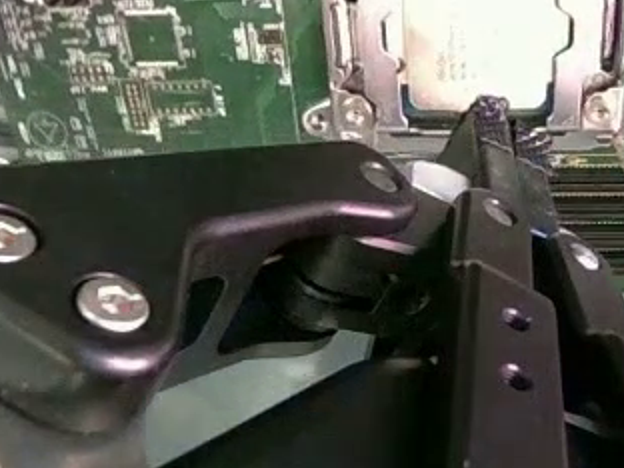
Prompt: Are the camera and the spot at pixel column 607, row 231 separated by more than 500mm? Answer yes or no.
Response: No

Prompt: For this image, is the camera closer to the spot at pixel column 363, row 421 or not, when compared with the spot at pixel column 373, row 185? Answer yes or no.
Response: Yes

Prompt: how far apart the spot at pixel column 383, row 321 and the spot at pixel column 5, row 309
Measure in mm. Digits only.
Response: 56

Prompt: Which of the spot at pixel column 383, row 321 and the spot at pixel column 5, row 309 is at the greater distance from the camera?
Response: spot at pixel column 383, row 321

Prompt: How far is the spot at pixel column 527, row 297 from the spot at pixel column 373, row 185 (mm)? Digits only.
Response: 27

